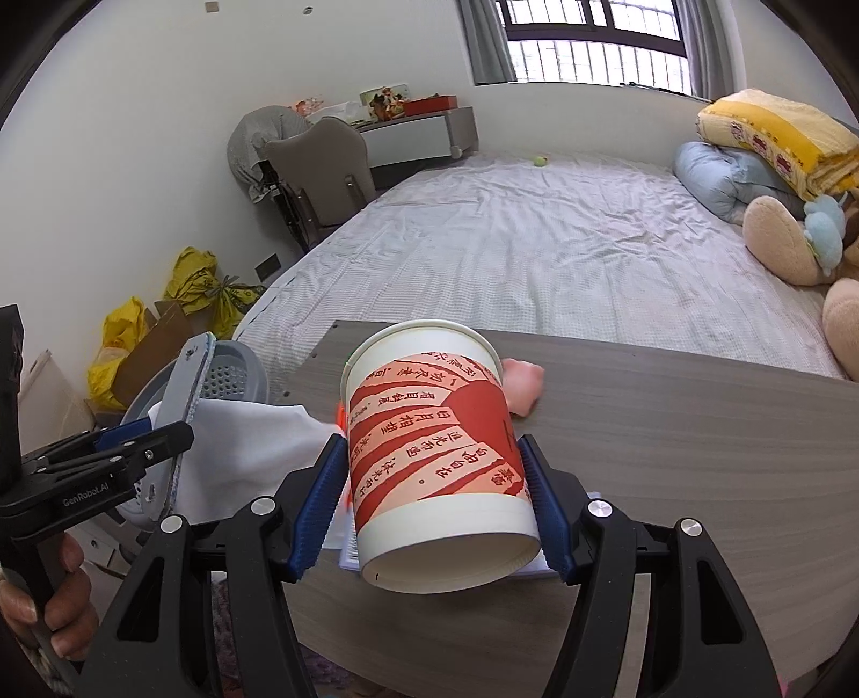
Is the paper cup's width under 9 centimeters?
A: Yes
B: No
A
What's the distance to the paper cup from the camera position?
A: 2.5 centimeters
B: 4.6 centimeters
C: 8.4 centimeters
C
What's the depth of the table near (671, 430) in this frame?
A: 20.3 centimeters
B: 91.0 centimeters
C: 192.7 centimeters
D: 43.0 centimeters
A
